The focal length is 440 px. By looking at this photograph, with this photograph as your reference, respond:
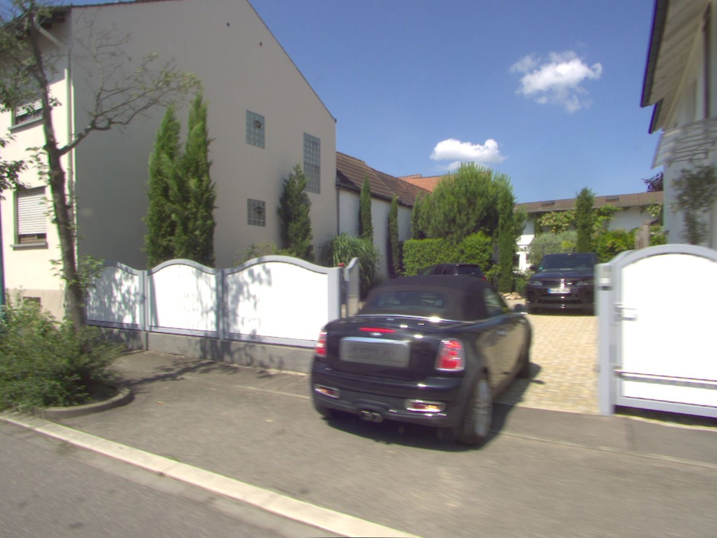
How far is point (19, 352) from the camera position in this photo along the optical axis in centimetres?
534

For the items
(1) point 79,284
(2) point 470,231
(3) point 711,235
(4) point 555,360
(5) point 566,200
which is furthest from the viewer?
(5) point 566,200

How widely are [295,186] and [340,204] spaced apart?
347 cm

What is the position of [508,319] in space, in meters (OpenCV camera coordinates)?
(1.71, 0.56, 5.02)

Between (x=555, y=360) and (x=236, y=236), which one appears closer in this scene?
(x=555, y=360)

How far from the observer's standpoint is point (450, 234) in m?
20.3

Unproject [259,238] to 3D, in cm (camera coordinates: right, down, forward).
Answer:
(-311, -93, 1389)

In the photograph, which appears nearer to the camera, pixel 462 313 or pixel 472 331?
pixel 472 331

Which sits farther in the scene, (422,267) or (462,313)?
(422,267)

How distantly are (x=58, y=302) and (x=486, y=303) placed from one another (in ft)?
31.5

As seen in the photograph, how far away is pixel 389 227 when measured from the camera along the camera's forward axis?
67.8 feet

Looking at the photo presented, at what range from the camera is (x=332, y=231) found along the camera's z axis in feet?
56.2

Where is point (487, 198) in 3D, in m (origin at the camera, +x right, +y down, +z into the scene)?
(5.89, -3.09, 20.11)

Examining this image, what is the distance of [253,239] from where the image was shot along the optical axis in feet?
44.8

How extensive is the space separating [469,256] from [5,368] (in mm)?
16881

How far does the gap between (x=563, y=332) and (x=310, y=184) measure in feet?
33.1

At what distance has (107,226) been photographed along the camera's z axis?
9.94 metres

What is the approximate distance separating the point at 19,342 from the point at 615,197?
30804 millimetres

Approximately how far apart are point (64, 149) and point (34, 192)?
21.4 ft

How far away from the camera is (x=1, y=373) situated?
5041 mm

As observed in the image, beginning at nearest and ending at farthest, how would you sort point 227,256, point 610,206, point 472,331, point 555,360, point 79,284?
1. point 472,331
2. point 79,284
3. point 555,360
4. point 227,256
5. point 610,206

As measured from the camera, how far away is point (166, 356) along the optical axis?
7.51m

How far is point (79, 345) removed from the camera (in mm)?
5226
